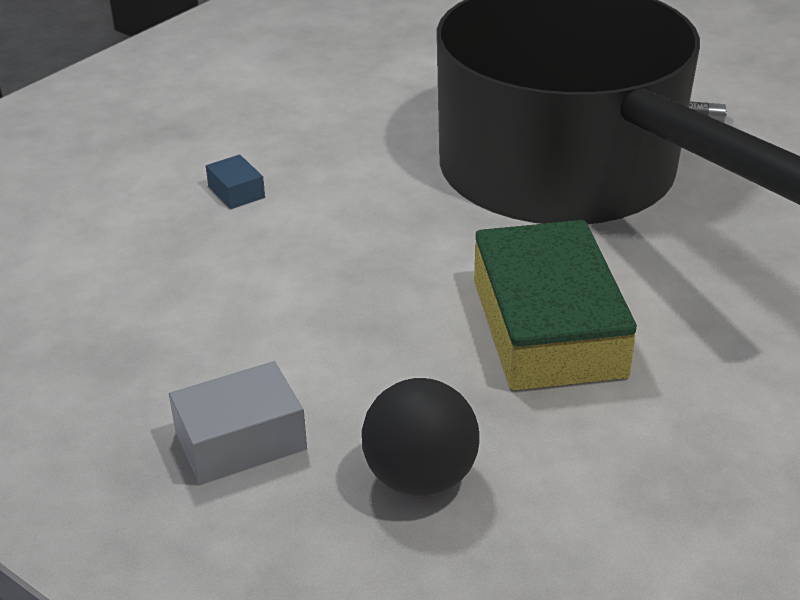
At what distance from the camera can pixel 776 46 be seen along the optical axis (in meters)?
0.957

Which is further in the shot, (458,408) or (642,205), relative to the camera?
(642,205)

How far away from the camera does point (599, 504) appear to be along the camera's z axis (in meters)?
0.565

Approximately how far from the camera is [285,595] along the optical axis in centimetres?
52.5

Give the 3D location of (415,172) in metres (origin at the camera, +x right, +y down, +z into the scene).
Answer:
(0.011, -0.088, 0.809)

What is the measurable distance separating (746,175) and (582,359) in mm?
128

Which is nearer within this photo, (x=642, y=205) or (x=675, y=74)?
(x=675, y=74)

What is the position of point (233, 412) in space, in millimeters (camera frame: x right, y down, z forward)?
(-82, 56, 579)

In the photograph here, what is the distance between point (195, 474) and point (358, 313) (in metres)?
0.152

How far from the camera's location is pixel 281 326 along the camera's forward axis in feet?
2.221

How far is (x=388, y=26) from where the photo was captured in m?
0.998

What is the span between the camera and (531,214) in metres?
0.755

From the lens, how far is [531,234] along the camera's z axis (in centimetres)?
68.2

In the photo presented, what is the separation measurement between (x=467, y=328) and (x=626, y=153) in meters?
0.158

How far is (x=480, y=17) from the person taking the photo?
0.822 metres

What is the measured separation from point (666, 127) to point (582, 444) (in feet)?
0.635

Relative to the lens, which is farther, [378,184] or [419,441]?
[378,184]
